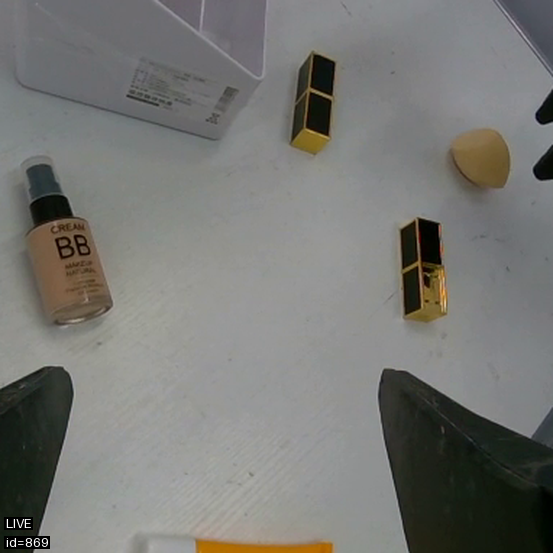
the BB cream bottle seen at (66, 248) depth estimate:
307 mm
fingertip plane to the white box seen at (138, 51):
240 mm
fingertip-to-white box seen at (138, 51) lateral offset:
left by 56 mm
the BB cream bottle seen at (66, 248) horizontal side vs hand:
left
